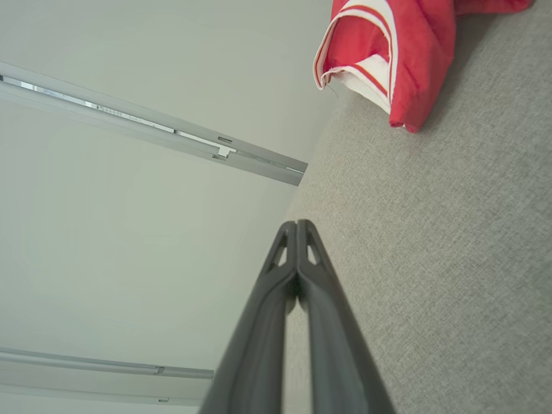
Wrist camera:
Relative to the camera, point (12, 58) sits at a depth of 545 millimetres.
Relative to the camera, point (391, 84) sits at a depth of 189 millimetres.
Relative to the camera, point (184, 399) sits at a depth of 1067 millimetres.
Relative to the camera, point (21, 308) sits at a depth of 844 millimetres.
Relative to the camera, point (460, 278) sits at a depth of 152 millimetres.
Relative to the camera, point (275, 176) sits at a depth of 727 millimetres.
